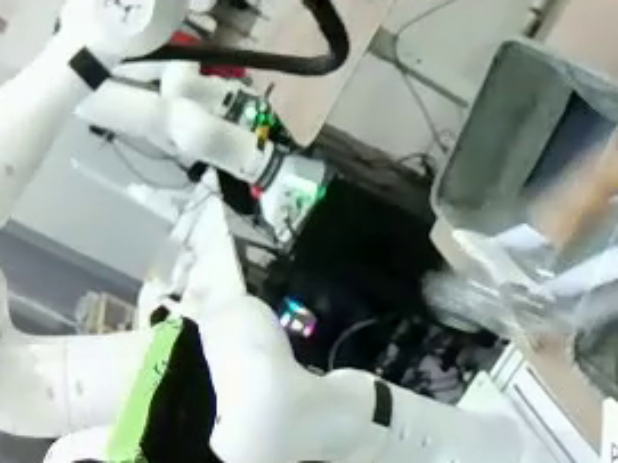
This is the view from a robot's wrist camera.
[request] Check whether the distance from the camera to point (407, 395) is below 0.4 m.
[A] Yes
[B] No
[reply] B
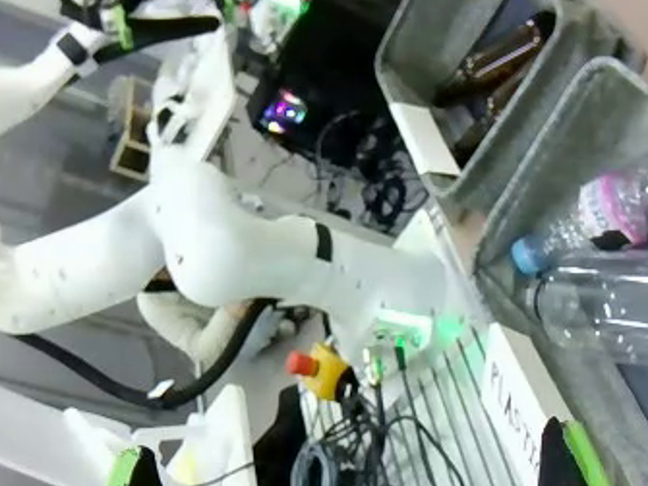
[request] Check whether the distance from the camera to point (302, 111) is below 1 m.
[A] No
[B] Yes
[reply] A
